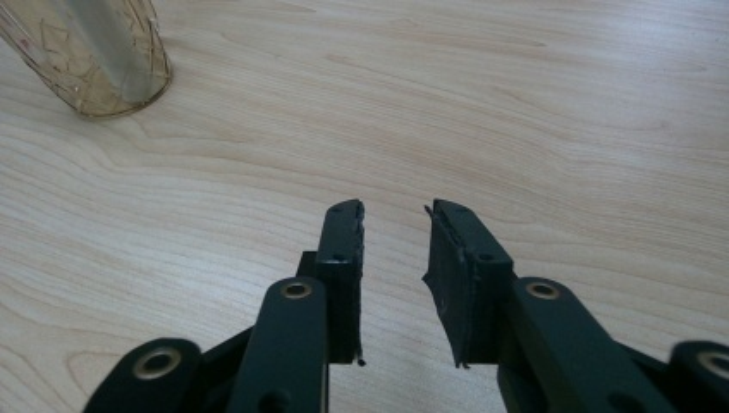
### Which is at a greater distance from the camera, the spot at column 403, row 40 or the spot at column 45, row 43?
It would be the spot at column 403, row 40.

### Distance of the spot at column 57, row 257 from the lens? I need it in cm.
The depth is 18.1cm.

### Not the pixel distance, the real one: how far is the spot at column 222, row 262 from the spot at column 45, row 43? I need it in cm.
Estimated: 15.2cm.

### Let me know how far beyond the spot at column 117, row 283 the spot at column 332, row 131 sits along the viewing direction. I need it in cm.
Looks like 4.8cm.

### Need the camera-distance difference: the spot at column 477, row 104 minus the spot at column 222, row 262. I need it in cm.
Around 5.2cm deeper.

